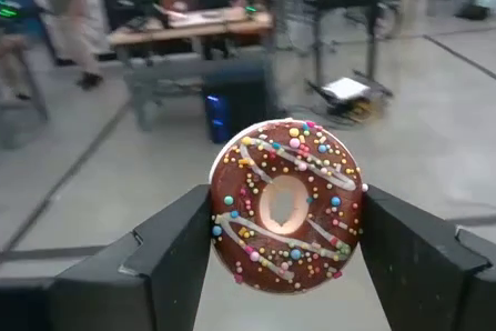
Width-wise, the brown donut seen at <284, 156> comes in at 4.0 cm.
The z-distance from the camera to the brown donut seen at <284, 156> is 9.9 cm.
